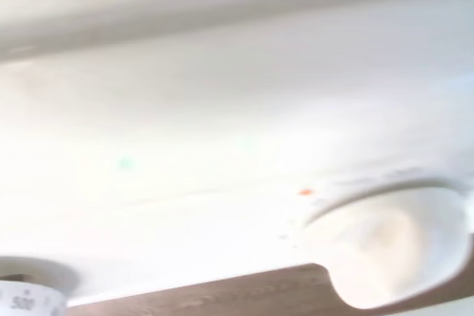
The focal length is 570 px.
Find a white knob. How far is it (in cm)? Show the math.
Pixel: (387, 246)
Edges: (324, 265), (466, 226)
Span in pixels = √((466 - 324)² + (265 - 226)²) = 147 px
True span ≈ 4.4 cm
Distance = focal length × true span / span in pixels = 570 × 4.4 / 147 = 17.1 cm
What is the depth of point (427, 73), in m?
0.126
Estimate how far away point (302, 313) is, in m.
1.087
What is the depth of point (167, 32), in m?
0.122
